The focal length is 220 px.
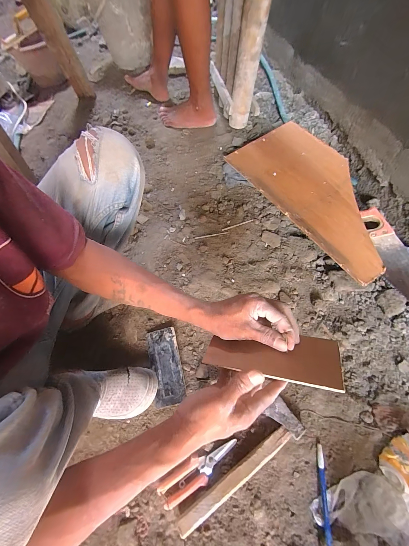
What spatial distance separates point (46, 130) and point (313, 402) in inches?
58.81

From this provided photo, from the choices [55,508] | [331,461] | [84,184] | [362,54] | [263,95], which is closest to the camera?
[55,508]

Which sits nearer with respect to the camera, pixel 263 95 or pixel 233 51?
pixel 233 51

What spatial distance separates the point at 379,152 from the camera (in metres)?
0.640

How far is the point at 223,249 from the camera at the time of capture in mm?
680

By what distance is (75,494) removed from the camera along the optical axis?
24.3 cm

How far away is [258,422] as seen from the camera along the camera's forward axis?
1.588ft

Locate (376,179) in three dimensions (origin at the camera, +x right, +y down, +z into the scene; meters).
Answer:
(0.536, -0.292, 0.681)

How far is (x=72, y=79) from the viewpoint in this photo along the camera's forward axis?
1.040m

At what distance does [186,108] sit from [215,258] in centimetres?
69.1

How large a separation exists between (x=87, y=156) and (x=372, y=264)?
2.294 feet

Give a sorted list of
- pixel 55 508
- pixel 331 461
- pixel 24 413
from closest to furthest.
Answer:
pixel 24 413
pixel 55 508
pixel 331 461

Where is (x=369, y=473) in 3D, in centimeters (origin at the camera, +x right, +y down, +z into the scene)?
(33.6, 41.0, 44.6)

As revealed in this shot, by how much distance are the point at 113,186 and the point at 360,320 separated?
2.129 feet

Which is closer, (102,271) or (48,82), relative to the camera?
(102,271)

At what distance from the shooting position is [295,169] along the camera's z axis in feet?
2.419

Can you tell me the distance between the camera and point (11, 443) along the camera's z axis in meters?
0.159

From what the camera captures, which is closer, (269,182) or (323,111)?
(269,182)

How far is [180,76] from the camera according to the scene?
3.870 feet

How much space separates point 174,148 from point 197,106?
18.4cm

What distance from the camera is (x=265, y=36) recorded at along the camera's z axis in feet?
3.436

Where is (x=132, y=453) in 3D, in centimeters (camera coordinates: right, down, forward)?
(-8.7, 21.6, 26.1)

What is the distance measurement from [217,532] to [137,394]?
29.4 cm
